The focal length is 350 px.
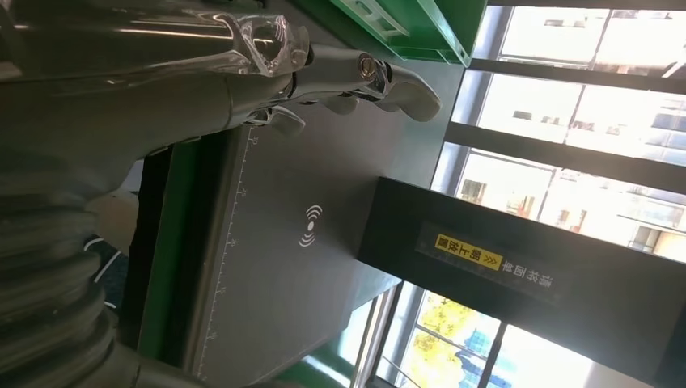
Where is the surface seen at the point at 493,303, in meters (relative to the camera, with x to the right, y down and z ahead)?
(0.207, 0.147, 0.479)

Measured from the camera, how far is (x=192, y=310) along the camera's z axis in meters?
0.307

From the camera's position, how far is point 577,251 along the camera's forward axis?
0.438 metres

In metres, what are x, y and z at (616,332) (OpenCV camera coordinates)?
(0.329, 0.163, 0.415)

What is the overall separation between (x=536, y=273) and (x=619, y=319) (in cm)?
9.9

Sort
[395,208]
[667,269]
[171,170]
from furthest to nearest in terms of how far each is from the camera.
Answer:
[395,208] > [667,269] > [171,170]

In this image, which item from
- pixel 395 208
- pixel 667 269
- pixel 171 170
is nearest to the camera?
pixel 171 170

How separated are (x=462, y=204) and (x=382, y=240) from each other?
0.138 m

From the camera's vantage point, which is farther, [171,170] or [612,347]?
[612,347]

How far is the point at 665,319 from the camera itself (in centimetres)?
39.6

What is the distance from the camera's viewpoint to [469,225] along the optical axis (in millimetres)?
501

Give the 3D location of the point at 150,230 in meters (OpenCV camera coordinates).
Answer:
(-0.162, 0.028, 0.290)

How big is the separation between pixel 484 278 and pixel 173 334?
39.2cm

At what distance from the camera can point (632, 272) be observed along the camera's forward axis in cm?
41.1

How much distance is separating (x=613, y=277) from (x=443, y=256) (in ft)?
0.672

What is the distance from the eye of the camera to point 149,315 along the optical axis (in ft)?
0.985

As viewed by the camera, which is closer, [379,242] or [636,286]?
[636,286]

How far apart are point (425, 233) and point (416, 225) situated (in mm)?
18

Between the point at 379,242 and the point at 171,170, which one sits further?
the point at 379,242

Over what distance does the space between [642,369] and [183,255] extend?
52.3 cm

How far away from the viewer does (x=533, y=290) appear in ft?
1.502

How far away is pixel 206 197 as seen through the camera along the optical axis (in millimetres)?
298

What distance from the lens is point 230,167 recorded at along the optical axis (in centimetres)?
29.5
